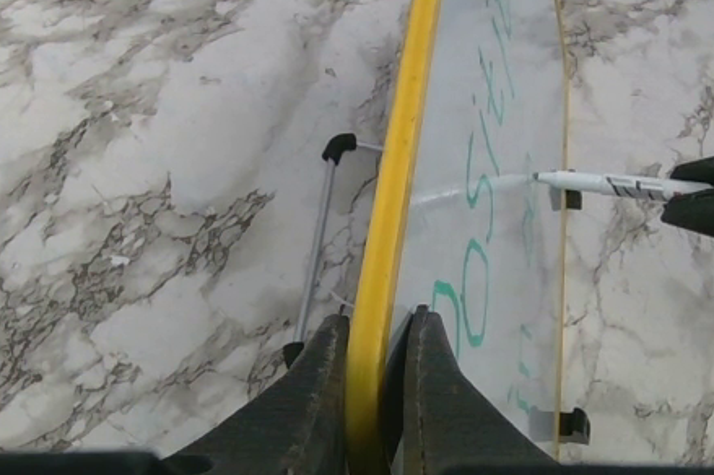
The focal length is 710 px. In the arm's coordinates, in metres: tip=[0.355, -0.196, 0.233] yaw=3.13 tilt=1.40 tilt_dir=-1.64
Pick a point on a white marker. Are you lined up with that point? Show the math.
White marker: at (644, 187)
Spot straight below the gripper: (381, 329)
Offset right in the picture ≈ 0.146 m
Offset up in the picture ≈ 0.117 m
Picture right, in the arm's axes = (cos(yaw), sin(yaw)) = (cos(3.13), sin(3.13)) = (-1.000, 0.012)
Picture up, in the arm's axes = (-sin(yaw), cos(yaw)) = (-0.012, -1.000)
Move = offset right × picture right + offset up × picture up = 0.146 × (-1.000, 0.012) + 0.117 × (-0.012, -1.000) = (-0.147, -0.115) m
Target = tip + move = (0.355, -0.196) + (-0.147, -0.115) = (0.208, -0.311) m
Length of the move = √((-0.147)² + (-0.115)²) = 0.187 m
Lined up (within 0.02 m)? 0.187 ≥ 0.02, so no
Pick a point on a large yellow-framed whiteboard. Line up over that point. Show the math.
Large yellow-framed whiteboard: at (467, 223)
Spot straight below the gripper: (381, 329)
Offset right in the picture ≈ 0.030 m
Offset up in the picture ≈ 0.042 m
Picture right, in the arm's axes = (cos(yaw), sin(yaw)) = (cos(3.13), sin(3.13)) = (-1.000, 0.012)
Picture up, in the arm's axes = (-sin(yaw), cos(yaw)) = (-0.012, -1.000)
Move = offset right × picture right + offset up × picture up = 0.030 × (-1.000, 0.012) + 0.042 × (-0.012, -1.000) = (-0.031, -0.042) m
Target = tip + move = (0.355, -0.196) + (-0.031, -0.042) = (0.324, -0.238) m
Length of the move = √((-0.031)² + (-0.042)²) = 0.052 m
Already lined up (within 0.02 m)? 0.052 ≥ 0.02, so no
